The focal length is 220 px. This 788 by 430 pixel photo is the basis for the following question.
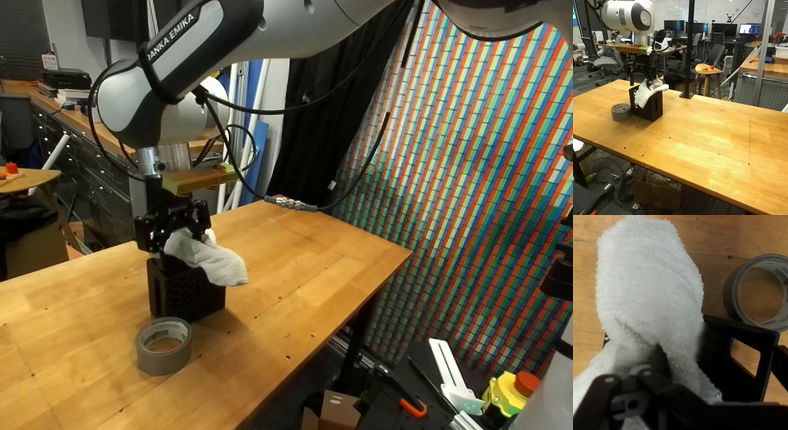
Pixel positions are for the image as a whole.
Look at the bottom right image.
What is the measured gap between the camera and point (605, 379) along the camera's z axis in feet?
0.353

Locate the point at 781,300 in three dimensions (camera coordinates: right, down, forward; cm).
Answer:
(14.0, -3.1, 30.6)

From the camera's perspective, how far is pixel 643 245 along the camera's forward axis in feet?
0.502

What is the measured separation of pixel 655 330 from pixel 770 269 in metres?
0.218

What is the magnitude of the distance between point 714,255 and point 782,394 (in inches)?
8.60

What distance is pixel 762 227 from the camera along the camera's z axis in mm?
293

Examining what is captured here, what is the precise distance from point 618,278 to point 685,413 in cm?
10.1

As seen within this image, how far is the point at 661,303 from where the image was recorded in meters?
0.148

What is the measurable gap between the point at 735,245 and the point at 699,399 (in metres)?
0.253

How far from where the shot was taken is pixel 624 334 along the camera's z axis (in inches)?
5.63

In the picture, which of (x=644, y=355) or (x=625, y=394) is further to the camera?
(x=644, y=355)

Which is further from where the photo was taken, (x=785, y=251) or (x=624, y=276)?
(x=785, y=251)

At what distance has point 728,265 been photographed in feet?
0.975

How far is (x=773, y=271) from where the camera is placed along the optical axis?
297mm

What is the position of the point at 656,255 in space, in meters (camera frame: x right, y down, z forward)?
(-0.017, -0.047, 0.153)

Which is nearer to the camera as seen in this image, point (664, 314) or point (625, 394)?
point (625, 394)

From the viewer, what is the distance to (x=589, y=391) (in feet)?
0.332
